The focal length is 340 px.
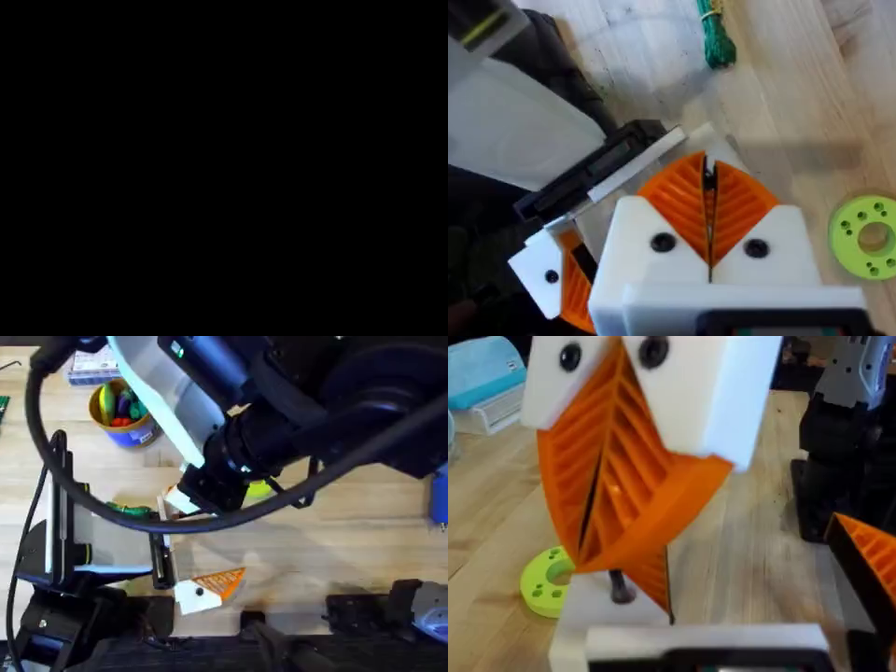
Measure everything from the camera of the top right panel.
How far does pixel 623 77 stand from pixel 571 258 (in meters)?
0.232

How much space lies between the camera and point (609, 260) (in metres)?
0.126

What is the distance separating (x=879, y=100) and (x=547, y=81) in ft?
1.071

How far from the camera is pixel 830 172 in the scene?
0.364 m

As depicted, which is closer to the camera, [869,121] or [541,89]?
[541,89]

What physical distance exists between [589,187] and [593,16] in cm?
27.1

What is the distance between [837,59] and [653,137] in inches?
9.96

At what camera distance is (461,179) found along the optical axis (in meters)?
1.408

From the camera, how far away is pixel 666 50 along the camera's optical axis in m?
0.392

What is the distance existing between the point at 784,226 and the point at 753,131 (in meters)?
0.258

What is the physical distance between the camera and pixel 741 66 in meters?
0.376

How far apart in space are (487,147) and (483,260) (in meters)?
1.501

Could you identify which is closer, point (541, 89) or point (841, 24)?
point (541, 89)

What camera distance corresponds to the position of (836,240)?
0.351m

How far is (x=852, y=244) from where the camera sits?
34.6 centimetres

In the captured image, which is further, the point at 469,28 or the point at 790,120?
the point at 790,120

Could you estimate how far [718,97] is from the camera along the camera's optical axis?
38.4 centimetres

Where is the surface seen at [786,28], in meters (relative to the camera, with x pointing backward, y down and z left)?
(-0.363, -0.153, -0.125)

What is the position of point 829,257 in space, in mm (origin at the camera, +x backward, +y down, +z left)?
(-371, 100, -176)

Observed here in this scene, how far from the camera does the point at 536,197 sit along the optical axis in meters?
0.225

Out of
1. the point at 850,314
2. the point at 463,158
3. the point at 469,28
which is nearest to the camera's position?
the point at 850,314

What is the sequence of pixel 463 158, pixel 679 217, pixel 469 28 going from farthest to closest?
pixel 463 158 → pixel 679 217 → pixel 469 28

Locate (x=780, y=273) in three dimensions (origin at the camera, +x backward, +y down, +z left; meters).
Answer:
(-0.115, 0.036, -0.037)
